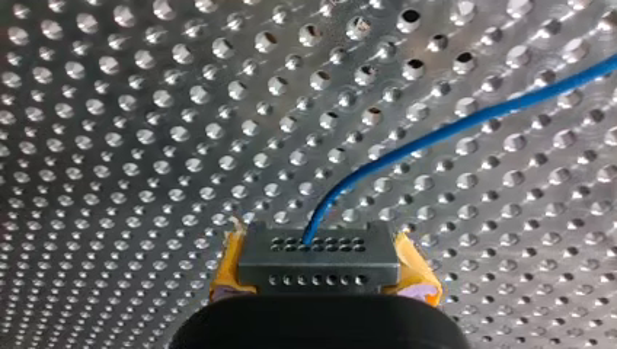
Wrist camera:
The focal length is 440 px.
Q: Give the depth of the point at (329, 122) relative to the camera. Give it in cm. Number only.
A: 20.6
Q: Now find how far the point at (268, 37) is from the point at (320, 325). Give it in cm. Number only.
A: 14.4
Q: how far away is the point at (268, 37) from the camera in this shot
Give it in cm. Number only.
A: 18.7
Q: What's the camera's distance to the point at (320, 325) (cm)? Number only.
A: 7.4
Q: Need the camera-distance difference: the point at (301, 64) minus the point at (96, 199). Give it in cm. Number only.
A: -8.5
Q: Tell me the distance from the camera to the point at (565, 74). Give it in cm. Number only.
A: 17.3
